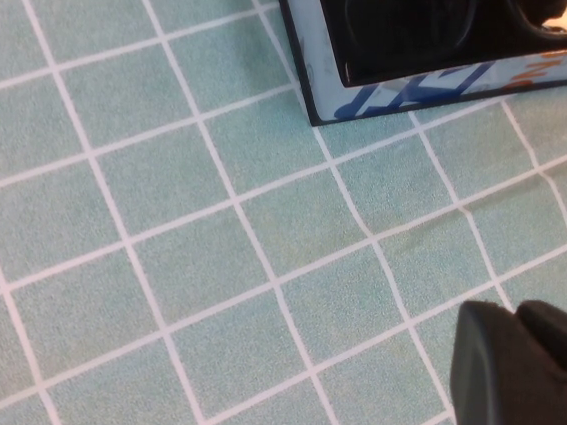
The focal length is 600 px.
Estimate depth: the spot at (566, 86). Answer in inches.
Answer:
12.2 in
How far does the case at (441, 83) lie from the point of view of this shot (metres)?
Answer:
0.267 m
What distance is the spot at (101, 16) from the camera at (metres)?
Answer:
0.266 m
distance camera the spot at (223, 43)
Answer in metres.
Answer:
0.275 m
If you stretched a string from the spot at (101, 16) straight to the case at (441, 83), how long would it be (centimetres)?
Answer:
15.0 cm
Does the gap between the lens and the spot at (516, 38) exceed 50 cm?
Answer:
No
